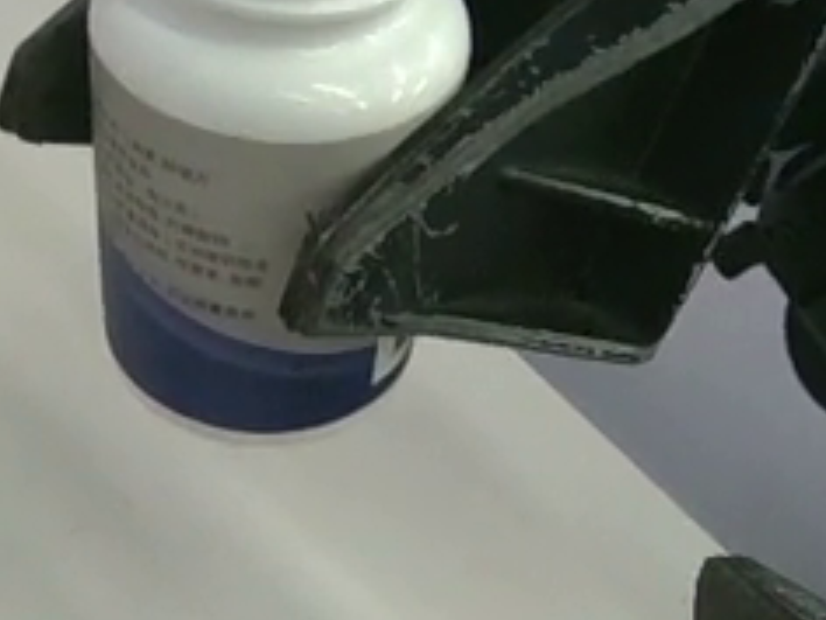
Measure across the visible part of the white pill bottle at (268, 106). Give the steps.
Real size ≈ 4.3 cm
Endpoints: (96, 106), (439, 106)
Size in pixels = 439 − 96 = 343 px
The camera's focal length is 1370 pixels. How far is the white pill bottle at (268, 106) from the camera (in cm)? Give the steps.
Depth = focal length × real size / size in pixels = 1370 × 4.3 / 343 = 17.2 cm
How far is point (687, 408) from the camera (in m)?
0.708
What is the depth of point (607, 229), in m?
0.207
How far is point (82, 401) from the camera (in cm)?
47.7
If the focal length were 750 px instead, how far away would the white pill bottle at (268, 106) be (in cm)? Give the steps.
Depth = focal length × real size / size in pixels = 750 × 4.3 / 343 = 9.4 cm
